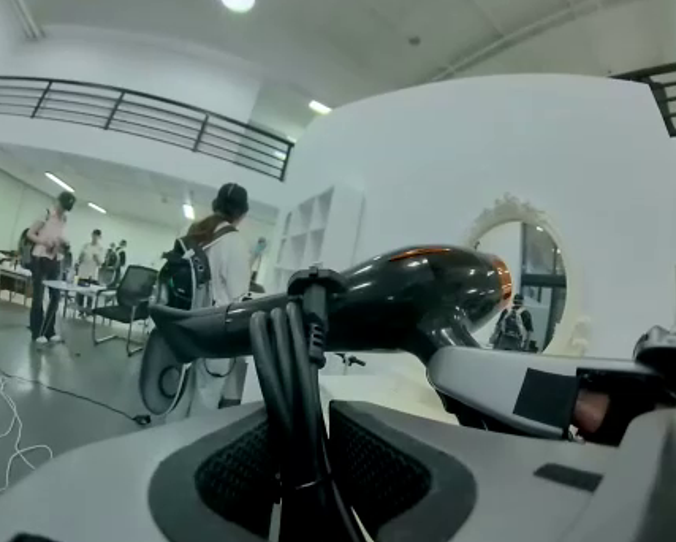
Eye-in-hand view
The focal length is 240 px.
Q1. From the camera's point of view, is pixel (198, 151) or pixel (448, 365) farther away?
A1. Pixel (198, 151) is further.

Q2. Do you think pixel (288, 103) or pixel (287, 422) is closer to the camera?
A2. The closer one is pixel (287, 422).

Q3. So which is further, pixel (448, 184) or pixel (84, 298)?
A3. The more distant is pixel (84, 298).

Q4. What distance separates pixel (417, 75) from the camera?
A4. Its depth is about 3.90 metres.

Q5. Distance, pixel (84, 298) to pixel (417, 75)?
A5. About 6.77 metres apart.

Q6. How far from pixel (287, 422) is pixel (288, 103)?
A6. 5.30 metres or so.

